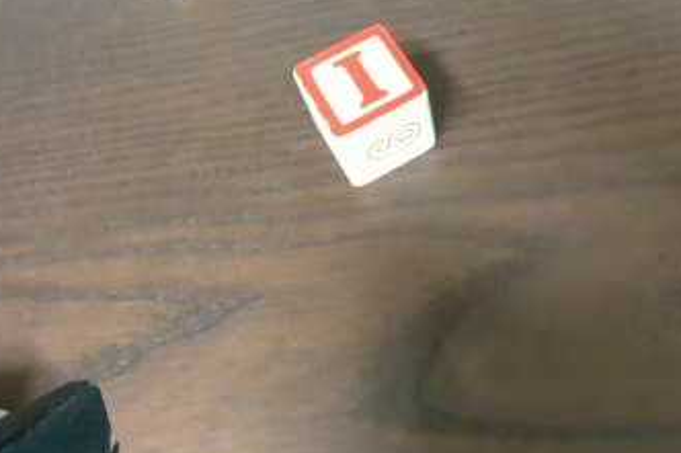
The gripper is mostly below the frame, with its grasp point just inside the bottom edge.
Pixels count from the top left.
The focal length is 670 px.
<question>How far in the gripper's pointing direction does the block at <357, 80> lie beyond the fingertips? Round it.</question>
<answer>11 cm forward.</answer>
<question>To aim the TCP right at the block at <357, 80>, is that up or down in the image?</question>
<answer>Should be up.</answer>
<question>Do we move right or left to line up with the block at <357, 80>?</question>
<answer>Left.</answer>
